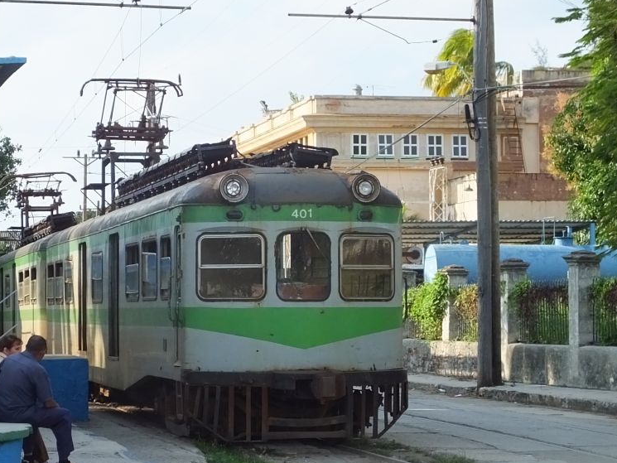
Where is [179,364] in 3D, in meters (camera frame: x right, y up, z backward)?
(-1.43, -1.47, -14.94)

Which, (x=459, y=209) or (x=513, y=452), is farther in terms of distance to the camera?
(x=459, y=209)

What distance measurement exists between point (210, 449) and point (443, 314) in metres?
17.5

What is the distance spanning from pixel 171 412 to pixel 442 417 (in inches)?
199

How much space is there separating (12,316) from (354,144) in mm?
34905

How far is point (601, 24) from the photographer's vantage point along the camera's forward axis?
59.5 feet

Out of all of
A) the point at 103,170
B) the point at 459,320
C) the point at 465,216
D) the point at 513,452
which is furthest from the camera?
the point at 465,216

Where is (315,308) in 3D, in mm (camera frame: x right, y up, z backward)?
(72, -841, -14822)

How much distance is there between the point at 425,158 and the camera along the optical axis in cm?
6454

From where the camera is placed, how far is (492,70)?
82.0 ft

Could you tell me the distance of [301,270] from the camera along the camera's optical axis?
15021 mm

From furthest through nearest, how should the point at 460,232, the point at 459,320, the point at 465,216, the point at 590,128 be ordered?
the point at 465,216
the point at 460,232
the point at 459,320
the point at 590,128

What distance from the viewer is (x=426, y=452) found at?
14.7m

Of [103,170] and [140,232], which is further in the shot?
[103,170]

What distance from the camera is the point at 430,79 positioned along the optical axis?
6349 cm

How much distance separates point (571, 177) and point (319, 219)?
1011 inches

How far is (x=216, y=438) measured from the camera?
15.3 m

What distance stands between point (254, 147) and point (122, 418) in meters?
48.9

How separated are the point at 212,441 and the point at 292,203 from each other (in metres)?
3.01

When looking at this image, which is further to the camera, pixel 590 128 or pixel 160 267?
pixel 590 128

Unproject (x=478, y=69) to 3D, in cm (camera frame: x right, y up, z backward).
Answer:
(307, 294, -2480)

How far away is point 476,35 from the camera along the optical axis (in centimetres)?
2484

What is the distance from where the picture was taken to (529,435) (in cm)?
1704
